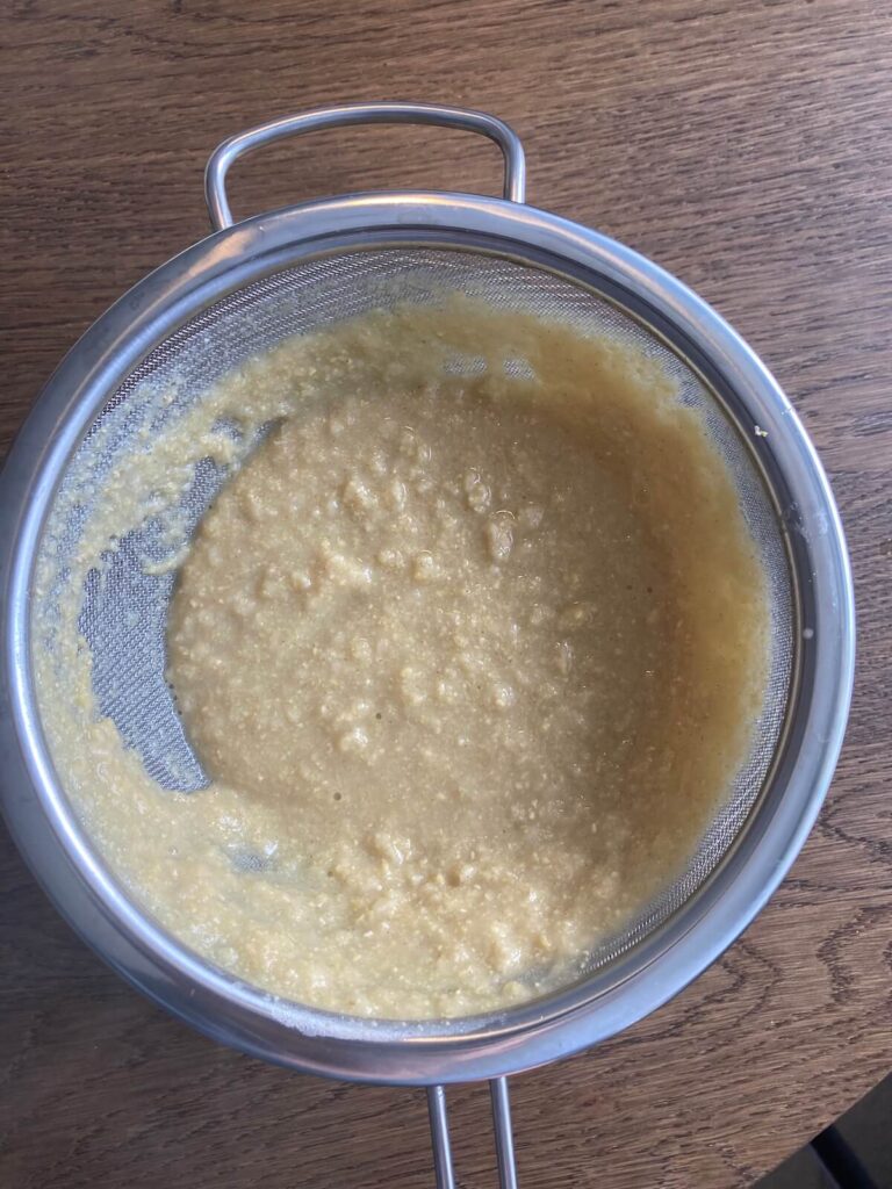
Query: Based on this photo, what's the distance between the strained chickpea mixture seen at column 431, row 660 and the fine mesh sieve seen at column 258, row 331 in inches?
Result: About 3.6 inches
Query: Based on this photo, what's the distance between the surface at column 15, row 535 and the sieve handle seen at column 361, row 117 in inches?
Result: About 4.7 inches
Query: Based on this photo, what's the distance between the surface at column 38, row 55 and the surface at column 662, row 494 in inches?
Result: About 7.4 inches
